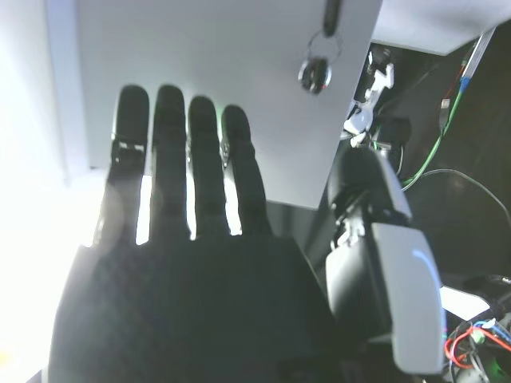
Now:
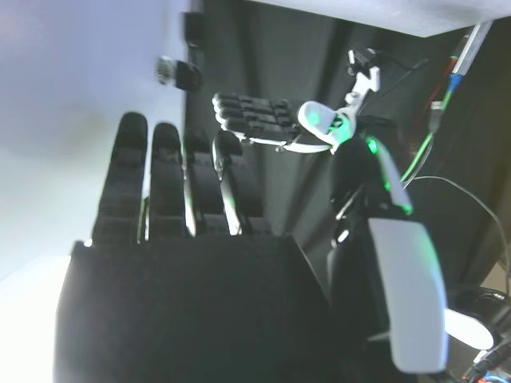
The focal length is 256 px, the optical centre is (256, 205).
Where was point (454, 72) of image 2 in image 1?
[463, 75]
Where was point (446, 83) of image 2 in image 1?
[457, 86]
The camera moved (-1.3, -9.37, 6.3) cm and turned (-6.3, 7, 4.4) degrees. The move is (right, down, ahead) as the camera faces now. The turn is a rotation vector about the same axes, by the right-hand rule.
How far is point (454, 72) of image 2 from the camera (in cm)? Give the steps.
In image 1: (463, 75)
Lens distortion: too large to triangulate
Depth by eye ≈ 36.1 cm
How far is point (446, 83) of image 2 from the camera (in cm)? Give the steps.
In image 1: (457, 86)
Lens distortion: too large to triangulate
Depth by eye ≈ 38.2 cm
